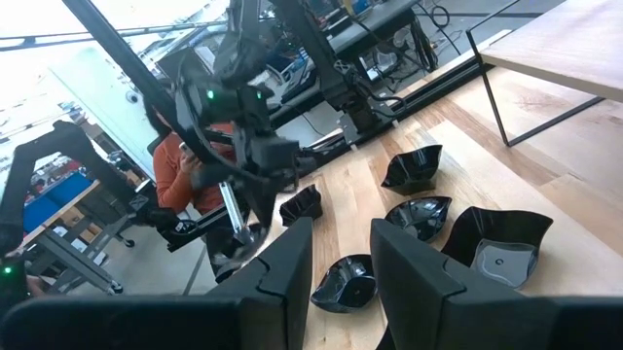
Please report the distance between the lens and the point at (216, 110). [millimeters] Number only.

425

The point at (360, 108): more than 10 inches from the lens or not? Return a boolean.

true

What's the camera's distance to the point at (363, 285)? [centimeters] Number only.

37.7

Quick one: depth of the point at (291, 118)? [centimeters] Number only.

133.9

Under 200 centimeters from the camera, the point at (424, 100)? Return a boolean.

true

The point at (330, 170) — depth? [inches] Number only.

29.3

